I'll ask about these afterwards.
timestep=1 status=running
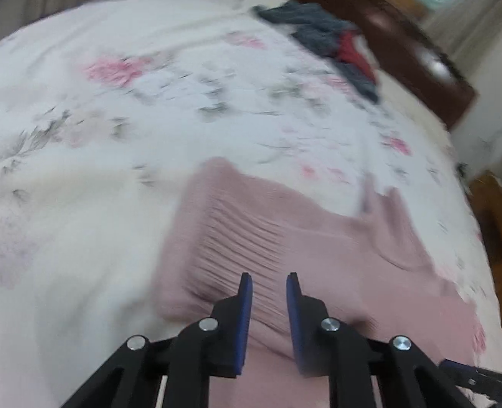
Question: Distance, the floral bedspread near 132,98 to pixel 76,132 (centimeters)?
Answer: They're about 9.1 cm apart.

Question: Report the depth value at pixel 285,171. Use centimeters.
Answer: 28.4 cm or so.

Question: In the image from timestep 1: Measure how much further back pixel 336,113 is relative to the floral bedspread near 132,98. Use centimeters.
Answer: Just about 25.1 cm.

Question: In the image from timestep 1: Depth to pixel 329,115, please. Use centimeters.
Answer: Somewhere near 46.1 cm.

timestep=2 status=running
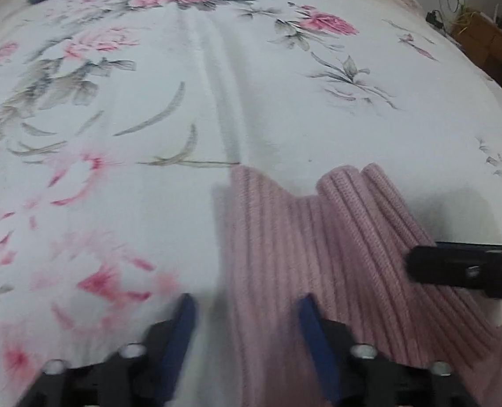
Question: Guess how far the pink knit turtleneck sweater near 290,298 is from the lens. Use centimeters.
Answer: 11.3 cm or so.

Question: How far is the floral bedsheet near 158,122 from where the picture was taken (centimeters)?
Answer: Estimated at 17.1 cm.

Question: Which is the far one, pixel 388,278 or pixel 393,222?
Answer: Pixel 393,222.

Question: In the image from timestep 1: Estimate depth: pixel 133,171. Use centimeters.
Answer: It's 18.6 cm away.

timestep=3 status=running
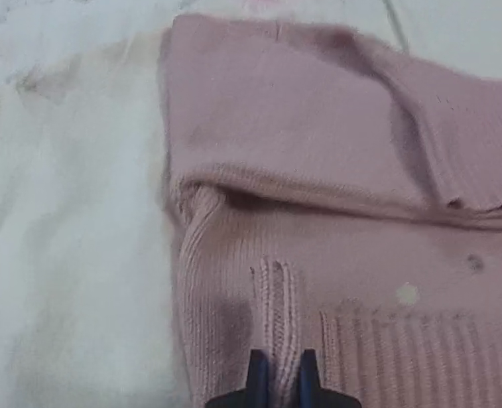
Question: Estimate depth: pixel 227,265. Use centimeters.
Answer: 17.2 cm, roughly.

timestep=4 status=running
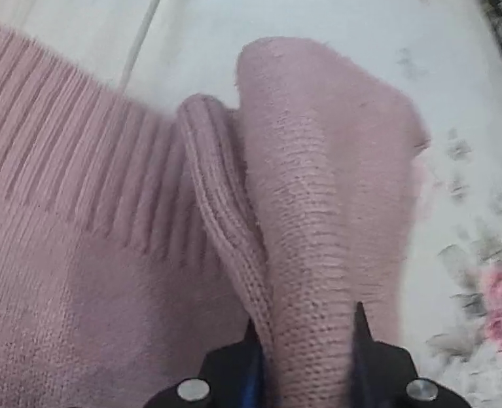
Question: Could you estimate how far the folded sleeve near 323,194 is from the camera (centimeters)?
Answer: I'd say 10.9 cm.

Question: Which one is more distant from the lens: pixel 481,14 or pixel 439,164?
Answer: Pixel 481,14 sits farther back.

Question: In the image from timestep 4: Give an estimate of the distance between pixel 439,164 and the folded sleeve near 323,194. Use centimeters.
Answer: It's about 27.6 cm.

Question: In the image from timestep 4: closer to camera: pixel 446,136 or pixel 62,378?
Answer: I'd say pixel 62,378.

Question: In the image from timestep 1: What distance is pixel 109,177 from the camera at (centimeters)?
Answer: It's roughly 17.2 cm from the lens.

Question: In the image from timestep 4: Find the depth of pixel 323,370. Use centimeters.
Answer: The camera is 8.8 cm from pixel 323,370.

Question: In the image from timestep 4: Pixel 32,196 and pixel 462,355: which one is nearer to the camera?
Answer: Pixel 32,196 is closer to the camera.

